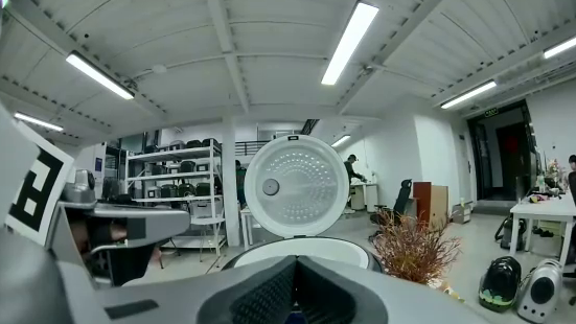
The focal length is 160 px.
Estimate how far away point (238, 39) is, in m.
1.443
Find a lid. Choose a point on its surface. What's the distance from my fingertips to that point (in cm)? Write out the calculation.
Where the fingertips would meet: at (289, 253), depth ≈ 10.7 cm
Lid: at (295, 185), depth ≈ 40.6 cm
Forward = object depth - fingertip depth = 40.6 - 10.7 = 29.9 cm
Right of the fingertips ≈ -0.3 cm
Down from the fingertips ≈ -3.8 cm
Distance = √(forward² + right² + down²) = √(29.9² + (-0.3)² + (-3.8)²) = 30.1 cm
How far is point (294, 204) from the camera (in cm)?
40.1
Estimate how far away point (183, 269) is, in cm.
175.8
